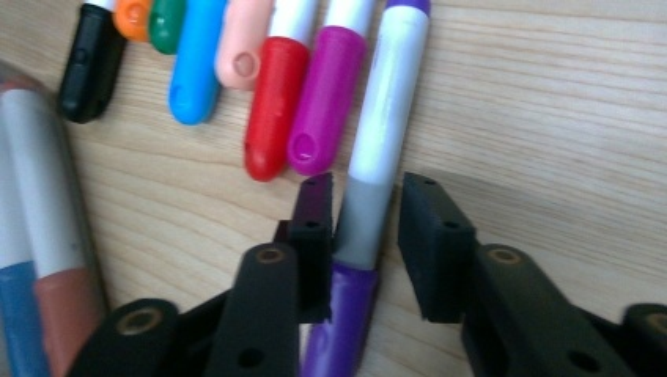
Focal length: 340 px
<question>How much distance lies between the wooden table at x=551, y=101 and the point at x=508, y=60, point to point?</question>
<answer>around 1.8 cm</answer>
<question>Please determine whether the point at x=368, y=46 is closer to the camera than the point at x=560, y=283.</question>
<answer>no</answer>
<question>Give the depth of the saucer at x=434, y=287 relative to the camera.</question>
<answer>The camera can't see the saucer from here.</answer>
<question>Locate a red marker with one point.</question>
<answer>x=276, y=101</answer>
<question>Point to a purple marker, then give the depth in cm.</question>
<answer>x=378, y=148, 10.4 cm</answer>
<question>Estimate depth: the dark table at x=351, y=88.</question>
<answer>There isn't a dark table in this view.</answer>
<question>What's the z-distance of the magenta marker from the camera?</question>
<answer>around 10.6 cm</answer>
